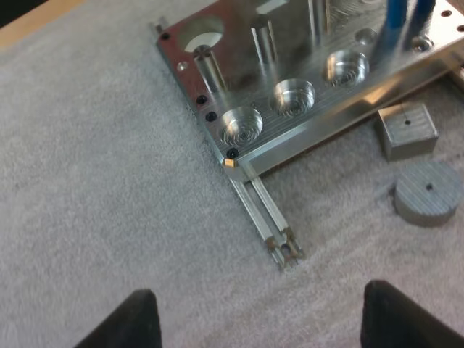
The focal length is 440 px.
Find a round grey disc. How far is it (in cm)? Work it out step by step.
Position in the image: (429, 188)
Opposite edges: (428, 162), (428, 226)
Size in the image = 226 - 162 = 64 px
True size ≈ 5.2 cm
Depth = focal length · true size / size in the image = 440 · 5.2 / 64 = 35.8 cm
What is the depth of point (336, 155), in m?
0.416
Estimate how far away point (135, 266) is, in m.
0.412
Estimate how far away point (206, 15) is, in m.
0.454
